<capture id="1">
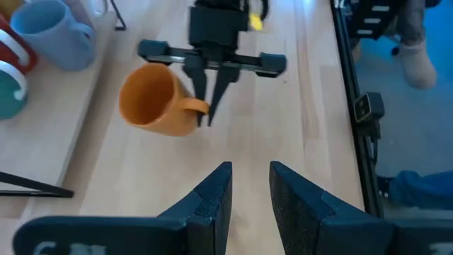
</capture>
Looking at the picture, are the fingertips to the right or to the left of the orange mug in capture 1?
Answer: Right
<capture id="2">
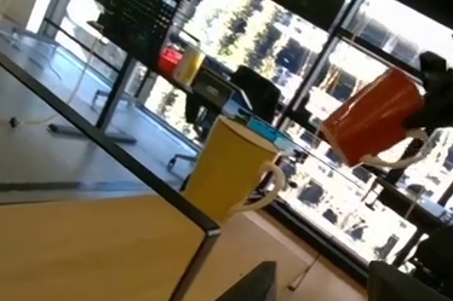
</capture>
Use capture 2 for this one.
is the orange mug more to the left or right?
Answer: Right
